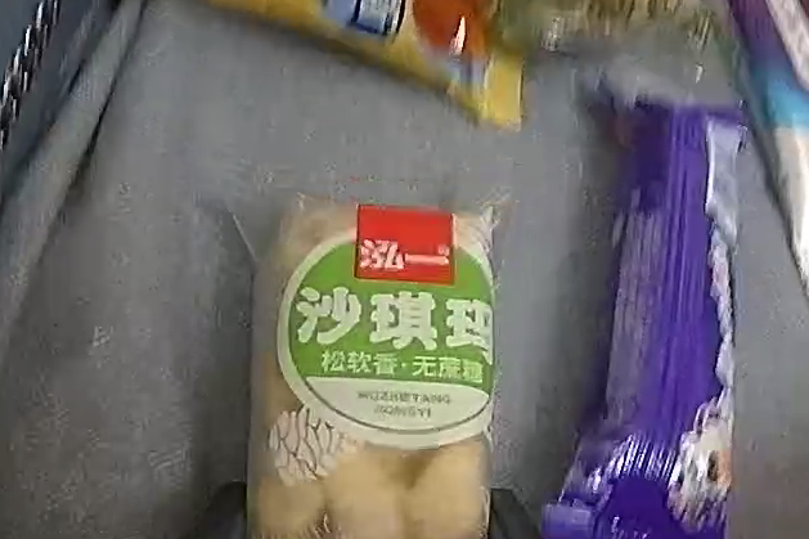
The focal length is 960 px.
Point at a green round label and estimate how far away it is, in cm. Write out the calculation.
Location: (386, 358)
Edge pixels: (276, 334), (493, 350)
Size in the image = √((493 - 276)² + (350 - 334)²) = 218 px
Actual size ≈ 3.3 cm
Distance = focal length × actual size / size in the image = 960 × 3.3 / 218 = 14.5 cm
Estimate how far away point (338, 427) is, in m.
0.138
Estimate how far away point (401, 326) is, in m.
0.146
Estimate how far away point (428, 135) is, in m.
0.213
